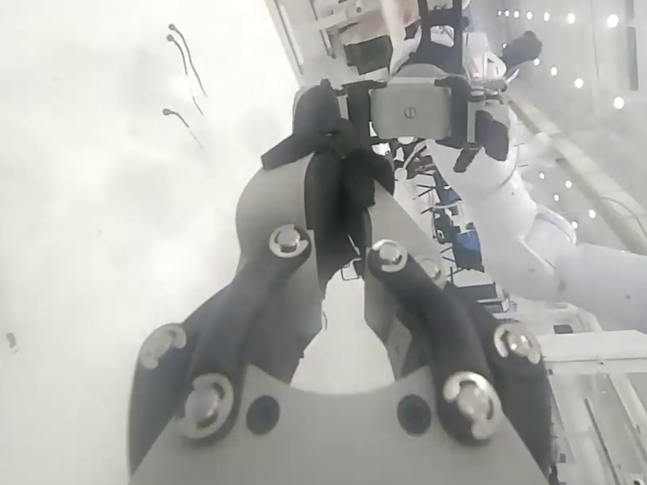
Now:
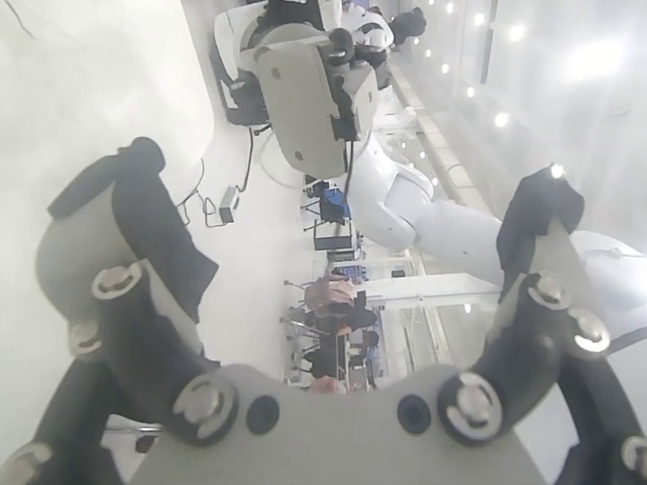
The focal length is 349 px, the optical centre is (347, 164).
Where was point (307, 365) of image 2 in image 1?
hidden
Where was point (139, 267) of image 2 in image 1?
moved
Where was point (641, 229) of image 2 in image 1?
out of view
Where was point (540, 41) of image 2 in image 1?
out of view
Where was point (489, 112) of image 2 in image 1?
out of view
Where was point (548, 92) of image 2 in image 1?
out of view
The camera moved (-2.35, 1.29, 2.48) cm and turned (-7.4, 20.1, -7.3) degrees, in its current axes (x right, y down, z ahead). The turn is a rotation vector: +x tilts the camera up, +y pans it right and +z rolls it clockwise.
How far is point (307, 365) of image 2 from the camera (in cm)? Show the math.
Same point in image 1: hidden, so can't triangulate
Estimated depth ≈ 410.6 cm
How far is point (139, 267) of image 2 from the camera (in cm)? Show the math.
Same point in image 1: it moved, so can't triangulate
Estimated depth ≈ 7.8 cm
